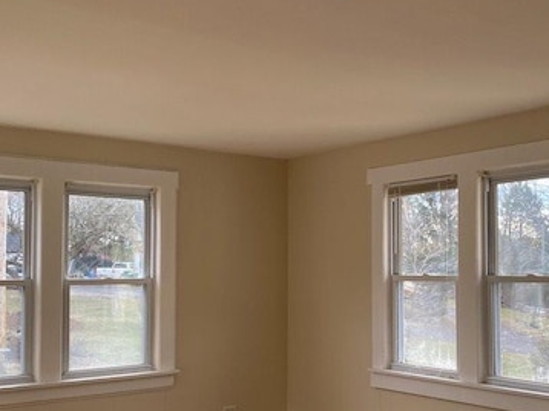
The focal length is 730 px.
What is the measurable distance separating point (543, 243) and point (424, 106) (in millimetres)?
1129

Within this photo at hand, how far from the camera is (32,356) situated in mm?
5181

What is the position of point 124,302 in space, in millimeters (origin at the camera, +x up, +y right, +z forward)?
(-747, -1134, 5635)

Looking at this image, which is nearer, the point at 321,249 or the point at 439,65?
the point at 439,65

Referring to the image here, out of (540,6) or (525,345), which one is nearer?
(540,6)

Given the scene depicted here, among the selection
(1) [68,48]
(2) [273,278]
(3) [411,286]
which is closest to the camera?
(1) [68,48]

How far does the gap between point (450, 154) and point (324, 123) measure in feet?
2.95

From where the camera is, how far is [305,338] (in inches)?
243

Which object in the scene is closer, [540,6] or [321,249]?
[540,6]

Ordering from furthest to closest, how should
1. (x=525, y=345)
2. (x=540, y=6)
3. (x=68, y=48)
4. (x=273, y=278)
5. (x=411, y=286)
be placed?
(x=273, y=278), (x=411, y=286), (x=525, y=345), (x=68, y=48), (x=540, y=6)

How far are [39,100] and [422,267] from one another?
2.78 meters

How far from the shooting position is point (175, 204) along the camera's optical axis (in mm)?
5786

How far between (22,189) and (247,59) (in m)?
2.44

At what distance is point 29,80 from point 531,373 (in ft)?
11.1

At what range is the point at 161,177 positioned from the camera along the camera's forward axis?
5717 mm

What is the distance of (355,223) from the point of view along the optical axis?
5.72 meters

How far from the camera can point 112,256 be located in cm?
559

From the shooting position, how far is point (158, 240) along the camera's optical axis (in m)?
5.71

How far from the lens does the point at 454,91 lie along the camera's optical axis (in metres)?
4.04

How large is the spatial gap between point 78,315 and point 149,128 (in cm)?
146

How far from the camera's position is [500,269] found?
4.69 m

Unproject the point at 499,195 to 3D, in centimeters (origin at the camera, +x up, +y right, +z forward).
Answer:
(7, 149, 475)

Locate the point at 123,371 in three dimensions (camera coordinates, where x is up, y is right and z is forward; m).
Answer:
(-1.26, -1.13, 5.54)
